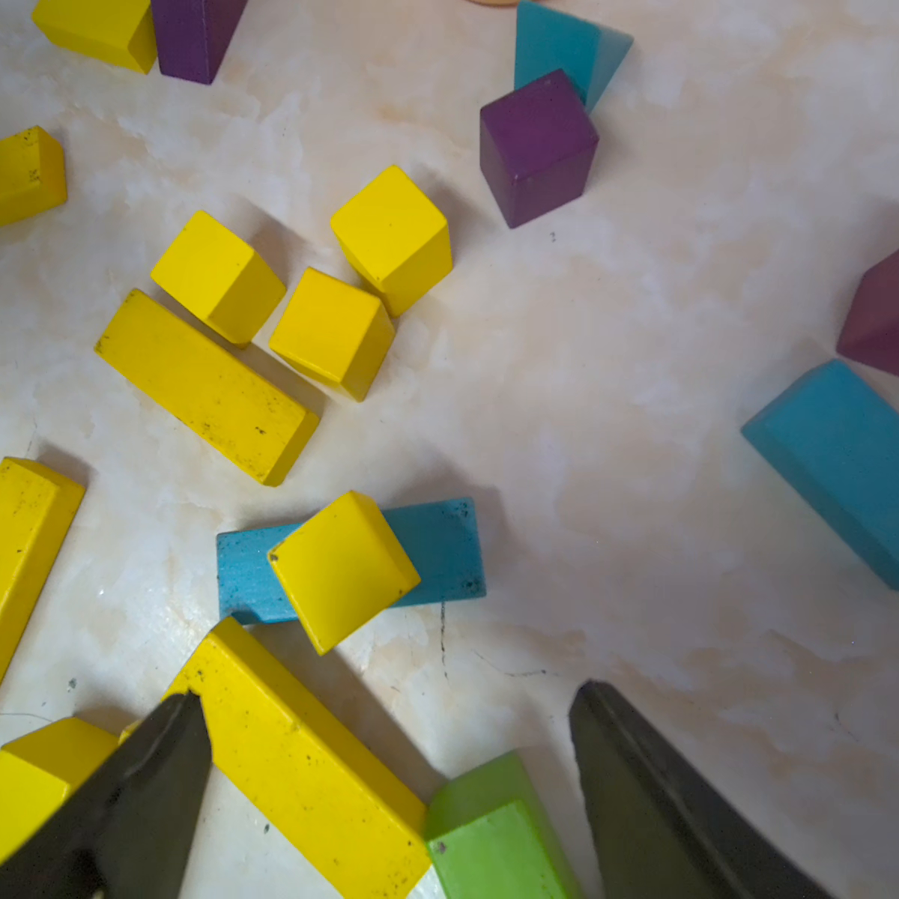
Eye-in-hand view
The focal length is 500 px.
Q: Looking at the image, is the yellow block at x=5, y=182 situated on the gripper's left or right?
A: left
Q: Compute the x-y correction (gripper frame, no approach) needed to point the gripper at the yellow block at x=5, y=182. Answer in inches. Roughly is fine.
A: Shift 7 in left and 3 in up.
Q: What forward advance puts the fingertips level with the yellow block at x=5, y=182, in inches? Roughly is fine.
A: It's 7 in.
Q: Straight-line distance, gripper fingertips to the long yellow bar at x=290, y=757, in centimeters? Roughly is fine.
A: The long yellow bar at x=290, y=757 is 8 cm away.
